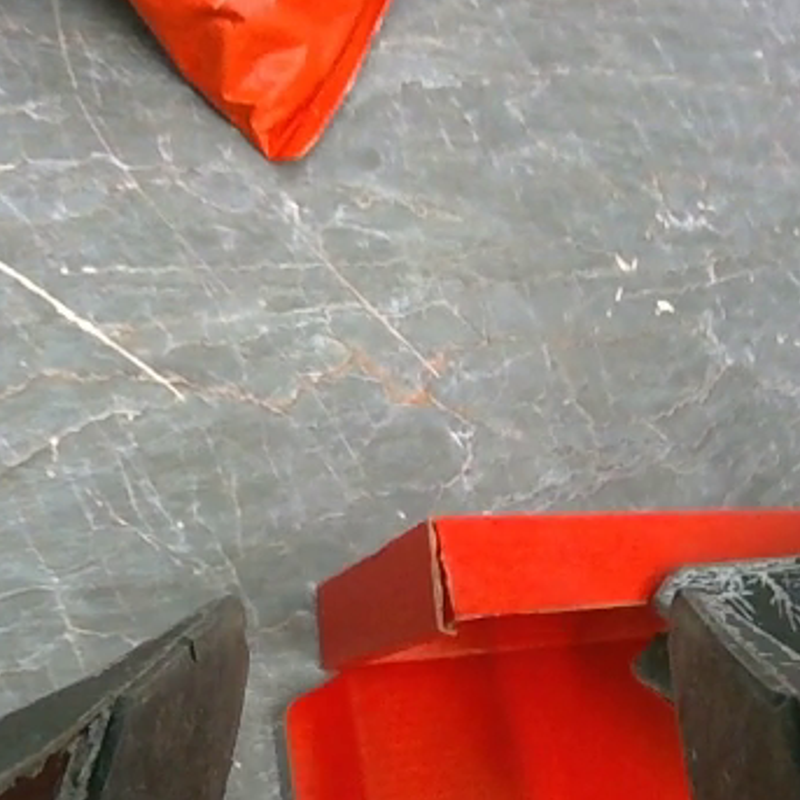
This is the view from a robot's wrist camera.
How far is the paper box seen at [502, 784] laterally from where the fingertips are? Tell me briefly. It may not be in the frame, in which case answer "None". Probably 0.012m right.
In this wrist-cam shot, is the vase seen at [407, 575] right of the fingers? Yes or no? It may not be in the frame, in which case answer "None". None
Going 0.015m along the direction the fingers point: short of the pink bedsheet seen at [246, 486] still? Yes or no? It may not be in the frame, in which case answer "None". None
